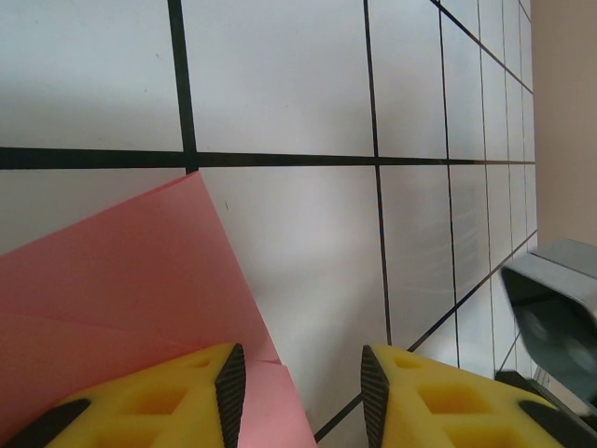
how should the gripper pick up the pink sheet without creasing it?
pinch an edge lightly

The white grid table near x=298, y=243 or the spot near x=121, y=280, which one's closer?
spot near x=121, y=280

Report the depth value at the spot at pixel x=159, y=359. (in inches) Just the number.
3.2

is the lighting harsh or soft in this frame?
soft and fairly dim

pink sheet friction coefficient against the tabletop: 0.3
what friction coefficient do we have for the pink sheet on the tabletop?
0.3

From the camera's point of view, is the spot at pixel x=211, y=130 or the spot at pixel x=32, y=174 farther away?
spot at pixel x=211, y=130

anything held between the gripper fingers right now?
no, nothing between them

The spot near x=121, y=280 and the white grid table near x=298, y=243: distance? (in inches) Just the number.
2.5

